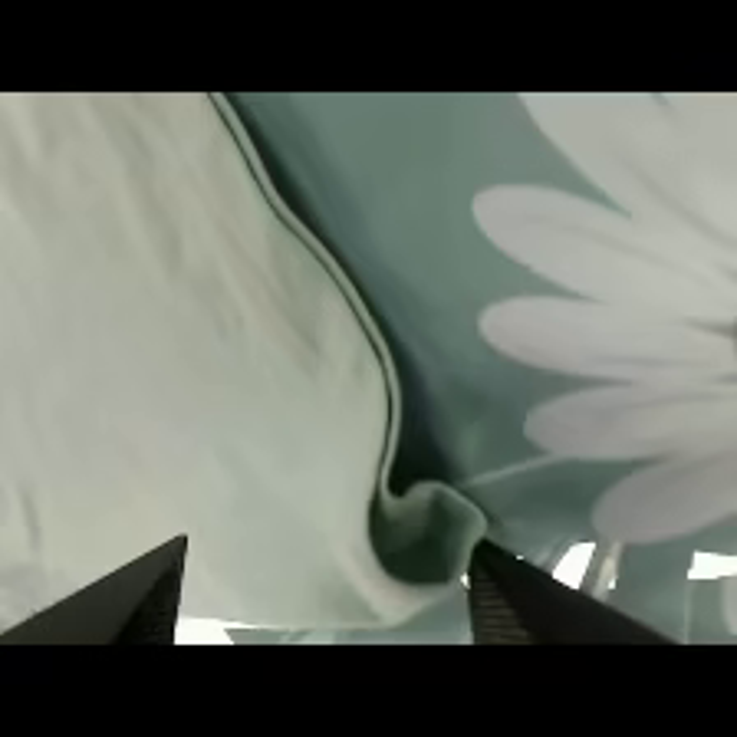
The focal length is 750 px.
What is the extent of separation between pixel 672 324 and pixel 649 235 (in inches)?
0.62

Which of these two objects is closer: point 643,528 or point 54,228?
point 643,528

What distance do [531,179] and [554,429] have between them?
2.05 inches

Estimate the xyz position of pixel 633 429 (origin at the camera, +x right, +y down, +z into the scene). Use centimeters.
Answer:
(5.9, 0.4, 14.2)

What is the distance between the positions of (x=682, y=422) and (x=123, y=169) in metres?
0.139

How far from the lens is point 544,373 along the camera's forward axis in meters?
0.147

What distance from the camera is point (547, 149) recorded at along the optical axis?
0.400 feet

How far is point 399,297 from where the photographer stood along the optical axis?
159mm

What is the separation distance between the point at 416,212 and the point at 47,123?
10.7 centimetres

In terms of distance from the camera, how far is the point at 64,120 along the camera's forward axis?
0.190 m

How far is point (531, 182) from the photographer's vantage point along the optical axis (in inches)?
4.99

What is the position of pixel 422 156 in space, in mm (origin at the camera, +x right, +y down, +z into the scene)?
(19, -46, 137)

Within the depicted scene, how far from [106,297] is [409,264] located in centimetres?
10.4

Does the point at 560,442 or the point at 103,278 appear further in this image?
the point at 103,278

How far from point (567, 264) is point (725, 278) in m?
0.025

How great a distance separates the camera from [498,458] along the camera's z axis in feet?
0.552

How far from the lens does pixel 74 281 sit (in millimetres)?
225

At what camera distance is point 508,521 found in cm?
17.7

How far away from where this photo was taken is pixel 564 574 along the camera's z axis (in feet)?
0.576

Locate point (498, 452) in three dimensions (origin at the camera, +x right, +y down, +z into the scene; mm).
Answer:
(40, 9, 167)

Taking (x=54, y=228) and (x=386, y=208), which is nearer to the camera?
(x=386, y=208)
